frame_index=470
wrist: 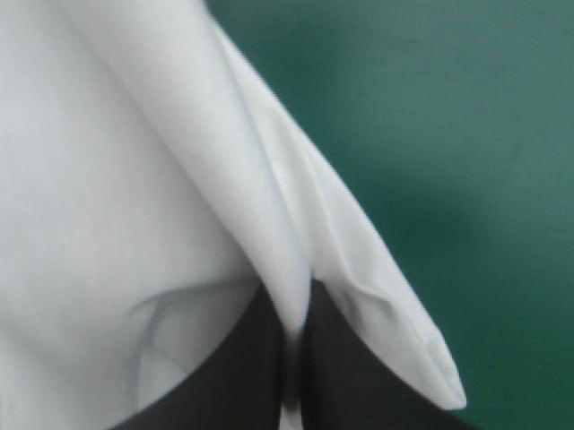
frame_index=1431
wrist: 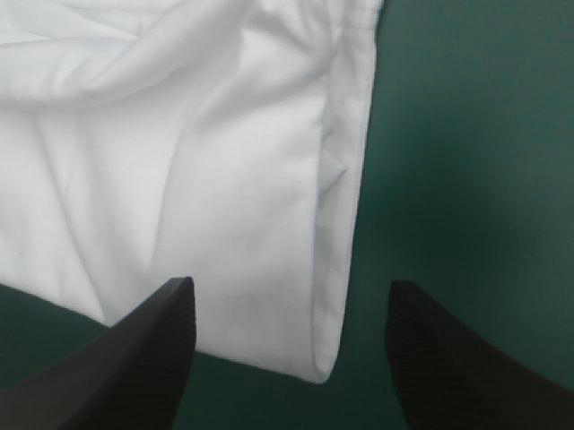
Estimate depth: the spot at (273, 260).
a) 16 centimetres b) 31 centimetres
a

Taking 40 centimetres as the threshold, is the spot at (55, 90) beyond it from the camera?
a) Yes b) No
b

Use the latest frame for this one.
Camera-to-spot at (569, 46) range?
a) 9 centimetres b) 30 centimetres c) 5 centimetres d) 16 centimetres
d

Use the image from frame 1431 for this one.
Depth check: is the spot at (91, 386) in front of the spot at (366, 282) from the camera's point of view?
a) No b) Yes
b

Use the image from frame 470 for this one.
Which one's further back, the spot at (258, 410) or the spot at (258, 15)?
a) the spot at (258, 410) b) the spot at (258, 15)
b

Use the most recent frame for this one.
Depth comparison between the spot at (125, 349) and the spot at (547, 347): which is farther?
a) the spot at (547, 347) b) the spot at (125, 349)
a

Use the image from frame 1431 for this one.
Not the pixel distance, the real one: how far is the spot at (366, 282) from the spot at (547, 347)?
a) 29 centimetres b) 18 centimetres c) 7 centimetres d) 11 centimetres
c

